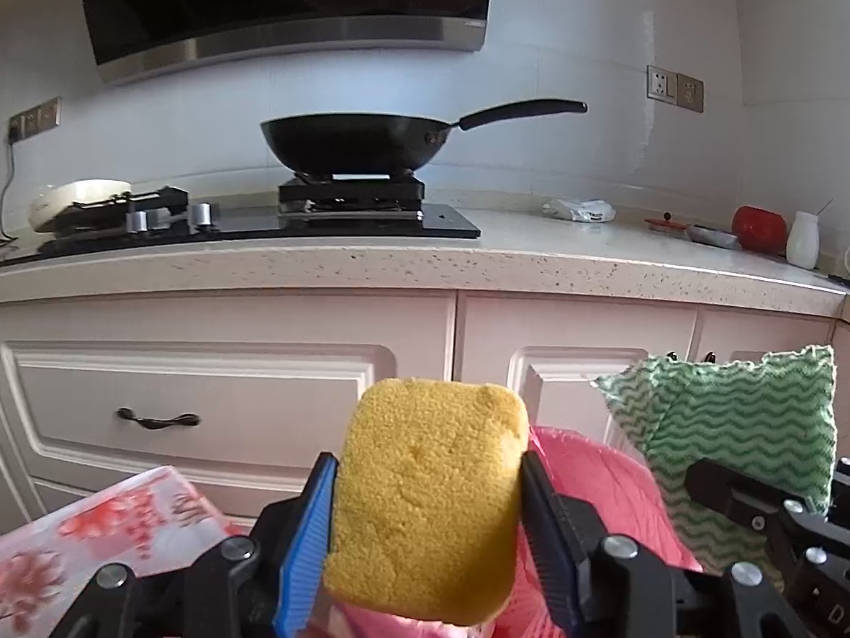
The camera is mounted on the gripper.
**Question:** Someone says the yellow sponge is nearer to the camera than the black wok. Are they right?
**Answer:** Yes

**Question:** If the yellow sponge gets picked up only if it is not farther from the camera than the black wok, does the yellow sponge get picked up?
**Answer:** Yes

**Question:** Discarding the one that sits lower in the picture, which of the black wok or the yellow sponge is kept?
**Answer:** The black wok

